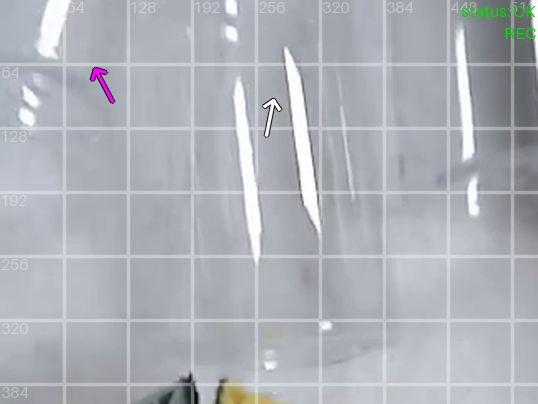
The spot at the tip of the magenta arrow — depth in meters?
Approximately 0.196 metres.
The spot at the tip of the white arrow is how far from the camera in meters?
I'd estimate 0.187 metres.
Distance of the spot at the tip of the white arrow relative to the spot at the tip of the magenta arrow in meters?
Roughly 0.048 metres in a straight line.
